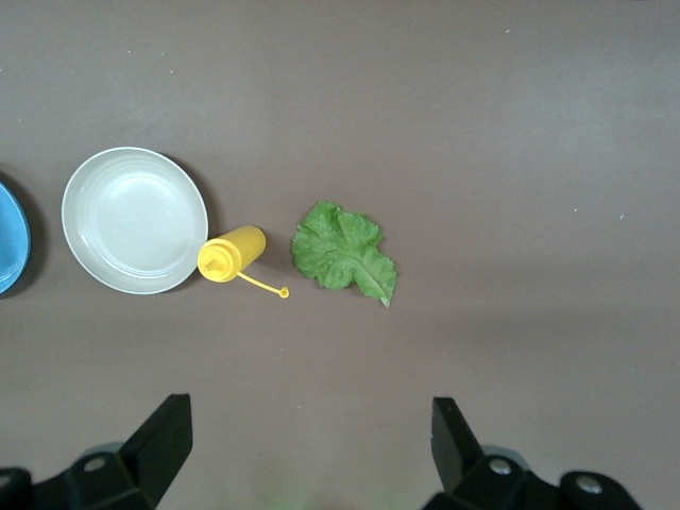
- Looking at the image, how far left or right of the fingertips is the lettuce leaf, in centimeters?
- The arm's lateral step to align the jaws with the lettuce leaf is 0.3 cm to the right.
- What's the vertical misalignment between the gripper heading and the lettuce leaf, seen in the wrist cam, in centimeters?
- The TCP, moving up or down in the tool frame to center on the lettuce leaf, needs to go 2.6 cm up.
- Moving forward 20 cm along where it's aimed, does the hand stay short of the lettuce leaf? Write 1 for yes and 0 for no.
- 1
